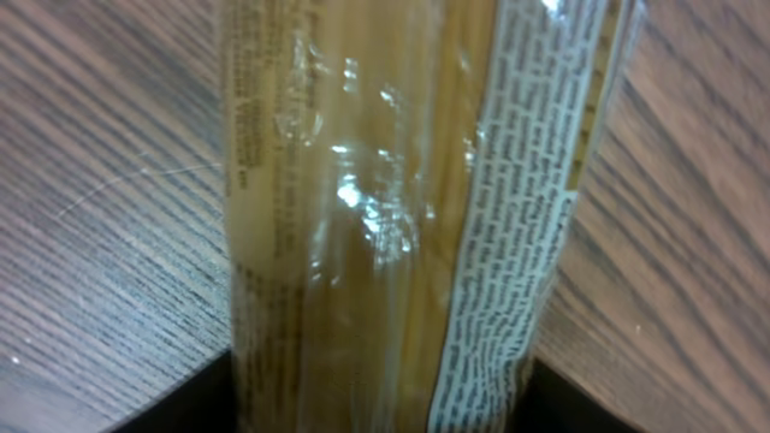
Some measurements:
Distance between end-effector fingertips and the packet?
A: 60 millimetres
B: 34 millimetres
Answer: A
